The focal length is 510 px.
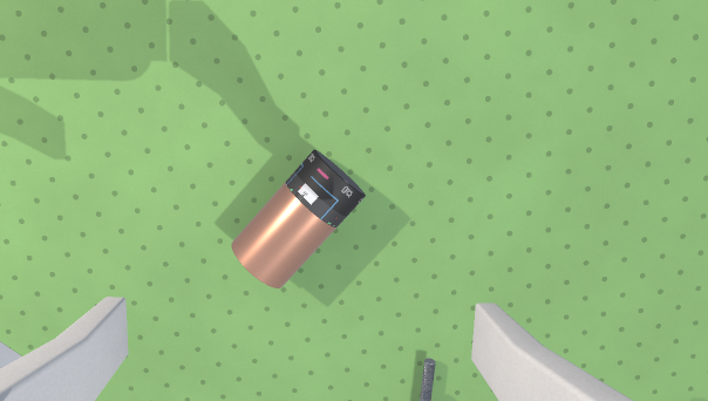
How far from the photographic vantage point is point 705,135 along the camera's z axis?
0.27 metres

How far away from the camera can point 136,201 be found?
0.25 m

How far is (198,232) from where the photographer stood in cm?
25.7

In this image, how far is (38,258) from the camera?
0.827ft

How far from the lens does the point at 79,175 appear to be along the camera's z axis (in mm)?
244

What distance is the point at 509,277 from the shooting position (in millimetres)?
278

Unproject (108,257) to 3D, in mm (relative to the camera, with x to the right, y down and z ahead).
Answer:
(-129, 30, 255)

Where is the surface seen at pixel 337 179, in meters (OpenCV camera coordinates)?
(-0.008, -0.009, 0.223)

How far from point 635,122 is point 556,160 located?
0.04m

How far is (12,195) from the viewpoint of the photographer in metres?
0.24

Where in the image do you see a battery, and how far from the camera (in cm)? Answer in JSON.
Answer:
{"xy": [297, 221], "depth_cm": 22.6}

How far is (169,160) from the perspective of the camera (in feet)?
0.81
